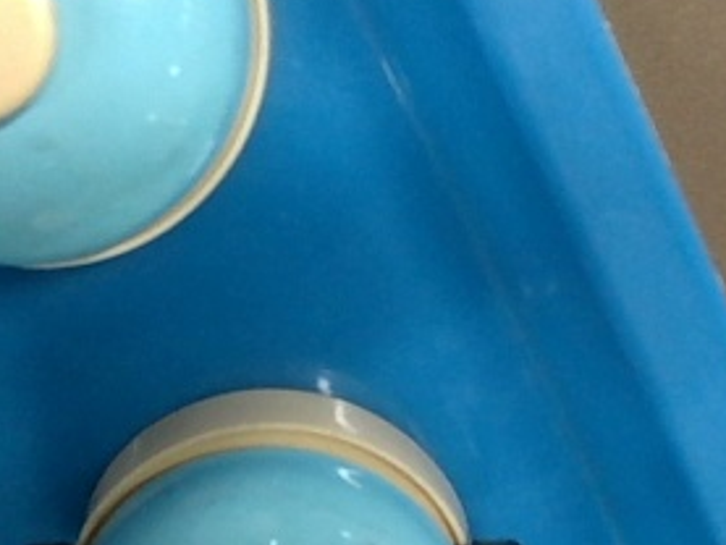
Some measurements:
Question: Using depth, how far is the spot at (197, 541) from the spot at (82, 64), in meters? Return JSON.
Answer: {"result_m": 0.064}

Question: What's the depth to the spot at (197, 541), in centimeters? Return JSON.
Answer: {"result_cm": 13.4}

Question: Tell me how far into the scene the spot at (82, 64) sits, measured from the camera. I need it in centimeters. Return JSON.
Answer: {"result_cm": 10.9}

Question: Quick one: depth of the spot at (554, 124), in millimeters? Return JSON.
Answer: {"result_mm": 121}

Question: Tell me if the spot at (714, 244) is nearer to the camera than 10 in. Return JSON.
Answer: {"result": true}

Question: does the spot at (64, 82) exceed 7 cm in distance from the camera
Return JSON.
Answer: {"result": true}

